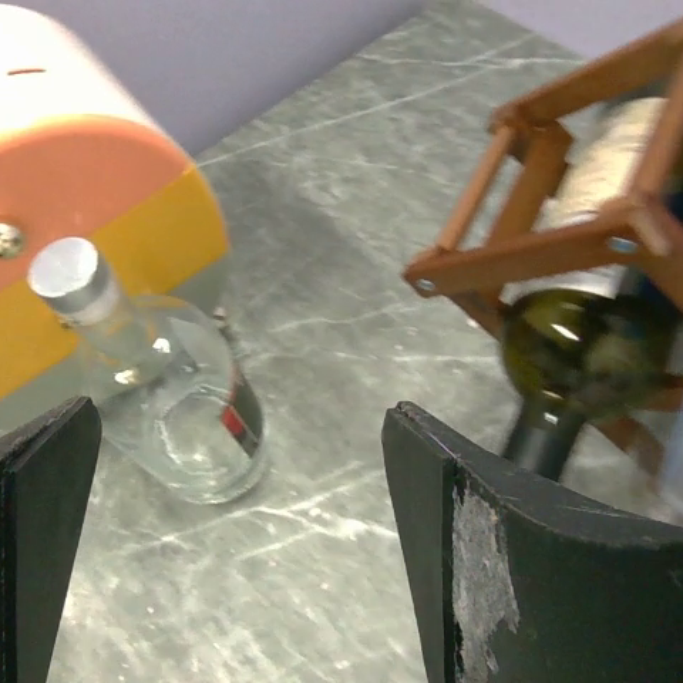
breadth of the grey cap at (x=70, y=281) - 4.1 cm
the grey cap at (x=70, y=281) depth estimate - 26.8 cm
